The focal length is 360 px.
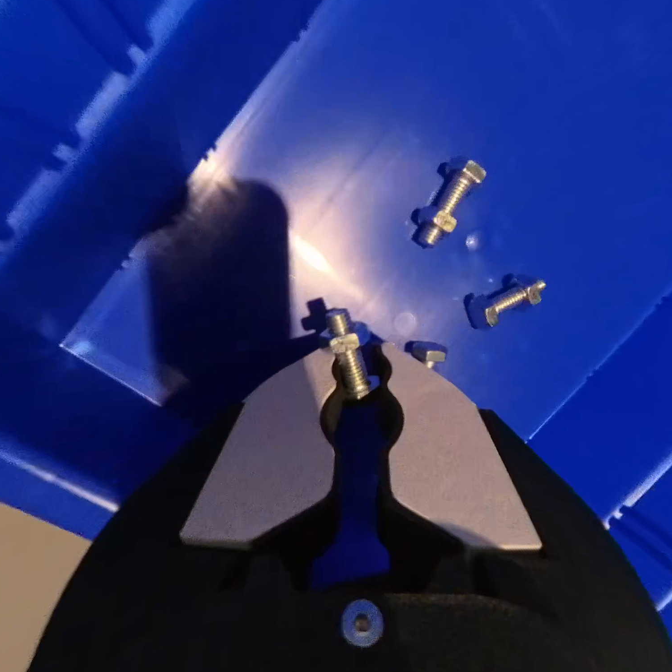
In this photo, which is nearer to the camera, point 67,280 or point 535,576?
point 535,576

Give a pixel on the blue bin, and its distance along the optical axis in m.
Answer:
(535,79), 0.138 m

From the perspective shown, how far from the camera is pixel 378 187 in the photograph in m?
0.14

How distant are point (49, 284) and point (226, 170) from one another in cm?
6.3

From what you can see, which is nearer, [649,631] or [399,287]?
[649,631]

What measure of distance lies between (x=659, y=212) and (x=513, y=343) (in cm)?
8.6

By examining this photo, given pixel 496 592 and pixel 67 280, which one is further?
pixel 67 280

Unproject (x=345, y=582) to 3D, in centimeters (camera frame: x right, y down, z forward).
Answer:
(0.4, 8.7, 11.8)

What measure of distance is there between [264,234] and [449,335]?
3.31 inches

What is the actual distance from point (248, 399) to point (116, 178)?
0.06 m

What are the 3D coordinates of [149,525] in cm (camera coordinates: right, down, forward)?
(-3.3, 3.4, 6.4)

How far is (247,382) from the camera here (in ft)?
0.47

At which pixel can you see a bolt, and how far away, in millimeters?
(349,368), 108 millimeters

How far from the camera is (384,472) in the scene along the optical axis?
0.07 m

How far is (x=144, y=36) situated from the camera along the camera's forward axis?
3.01 inches

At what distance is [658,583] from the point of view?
10.3cm

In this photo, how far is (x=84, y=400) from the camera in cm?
11.9

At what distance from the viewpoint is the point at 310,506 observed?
0.07 m

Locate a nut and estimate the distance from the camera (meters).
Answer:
(344, 341), 0.107 meters

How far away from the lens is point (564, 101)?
0.462ft
